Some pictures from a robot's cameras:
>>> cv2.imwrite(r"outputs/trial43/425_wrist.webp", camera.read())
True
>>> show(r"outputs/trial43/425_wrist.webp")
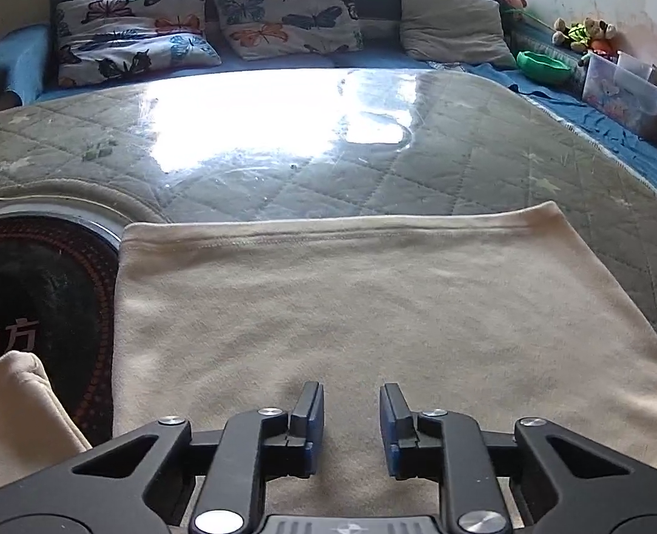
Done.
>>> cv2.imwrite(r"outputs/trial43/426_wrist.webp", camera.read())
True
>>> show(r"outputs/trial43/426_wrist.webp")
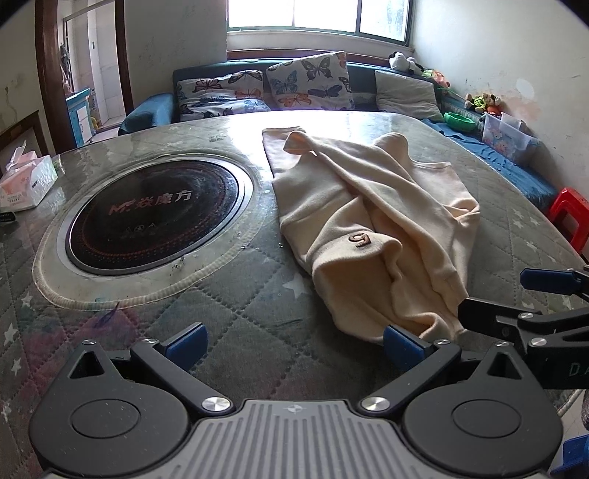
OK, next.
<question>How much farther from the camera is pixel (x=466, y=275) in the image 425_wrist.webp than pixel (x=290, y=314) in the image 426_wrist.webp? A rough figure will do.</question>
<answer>5 cm.</answer>
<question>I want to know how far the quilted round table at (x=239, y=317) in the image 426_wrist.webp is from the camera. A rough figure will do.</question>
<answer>19 cm.</answer>
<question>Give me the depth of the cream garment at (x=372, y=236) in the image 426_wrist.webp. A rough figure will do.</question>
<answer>19 cm.</answer>
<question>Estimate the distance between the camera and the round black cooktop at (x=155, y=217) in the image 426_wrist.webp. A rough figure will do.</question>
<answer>27 cm.</answer>
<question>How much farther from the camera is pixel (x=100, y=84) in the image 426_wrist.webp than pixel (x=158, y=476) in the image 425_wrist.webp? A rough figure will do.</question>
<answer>253 cm.</answer>
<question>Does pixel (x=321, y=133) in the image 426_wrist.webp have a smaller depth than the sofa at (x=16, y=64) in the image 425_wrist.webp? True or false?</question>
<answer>True.</answer>
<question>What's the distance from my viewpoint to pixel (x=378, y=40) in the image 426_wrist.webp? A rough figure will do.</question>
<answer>218 cm.</answer>
